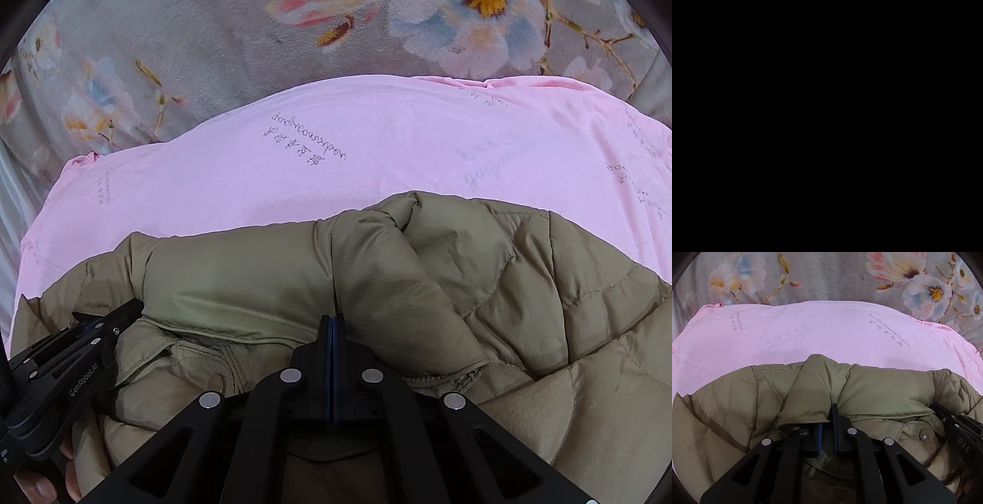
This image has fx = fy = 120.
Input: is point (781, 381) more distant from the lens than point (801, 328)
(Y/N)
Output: N.
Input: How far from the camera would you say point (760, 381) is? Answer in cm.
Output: 11.3 cm.
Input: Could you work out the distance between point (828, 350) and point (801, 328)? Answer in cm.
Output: 7.7 cm.
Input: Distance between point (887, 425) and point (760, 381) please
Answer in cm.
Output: 13.3 cm.
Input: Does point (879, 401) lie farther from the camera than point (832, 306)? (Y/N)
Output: N.
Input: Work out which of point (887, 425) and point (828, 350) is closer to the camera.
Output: Point (887, 425).
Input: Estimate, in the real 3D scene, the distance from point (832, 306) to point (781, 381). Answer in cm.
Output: 23.0 cm.
